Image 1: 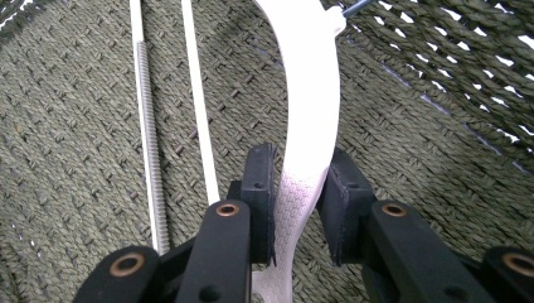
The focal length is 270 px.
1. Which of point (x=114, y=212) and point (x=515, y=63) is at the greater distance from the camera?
Point (x=114, y=212)
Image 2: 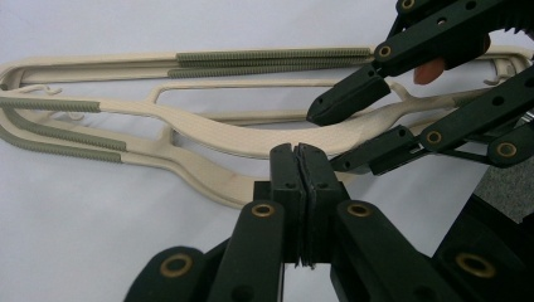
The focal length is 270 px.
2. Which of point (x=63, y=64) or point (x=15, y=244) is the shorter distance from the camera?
Point (x=15, y=244)
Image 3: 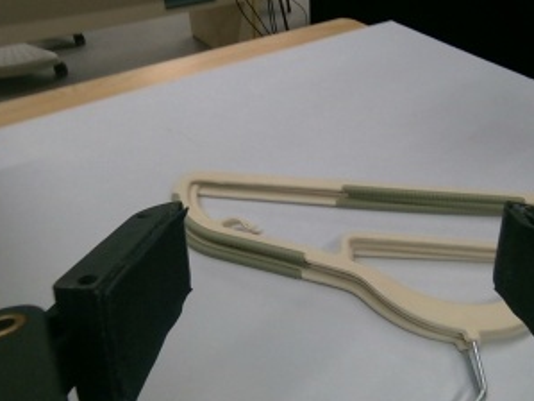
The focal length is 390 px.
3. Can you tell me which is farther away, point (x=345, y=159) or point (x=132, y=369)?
Point (x=345, y=159)
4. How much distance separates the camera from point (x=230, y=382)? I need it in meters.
0.216 meters
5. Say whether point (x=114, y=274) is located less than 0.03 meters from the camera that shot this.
No
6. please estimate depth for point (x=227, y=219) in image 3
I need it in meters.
0.305 meters
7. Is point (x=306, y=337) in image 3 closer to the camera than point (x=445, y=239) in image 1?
No
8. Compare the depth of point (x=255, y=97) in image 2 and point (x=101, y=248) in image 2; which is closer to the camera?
Point (x=101, y=248) in image 2
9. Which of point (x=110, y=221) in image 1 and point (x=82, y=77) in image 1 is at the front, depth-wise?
Point (x=110, y=221) in image 1
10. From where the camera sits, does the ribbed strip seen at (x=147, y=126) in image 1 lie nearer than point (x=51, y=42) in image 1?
Yes
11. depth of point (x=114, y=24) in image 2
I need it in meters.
0.247 meters
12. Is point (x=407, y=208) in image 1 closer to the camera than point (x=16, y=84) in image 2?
Yes
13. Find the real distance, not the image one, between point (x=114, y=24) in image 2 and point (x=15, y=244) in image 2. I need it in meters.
0.191 meters
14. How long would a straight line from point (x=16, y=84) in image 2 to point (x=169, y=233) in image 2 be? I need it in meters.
0.178 meters
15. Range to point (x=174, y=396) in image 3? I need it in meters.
0.212 meters
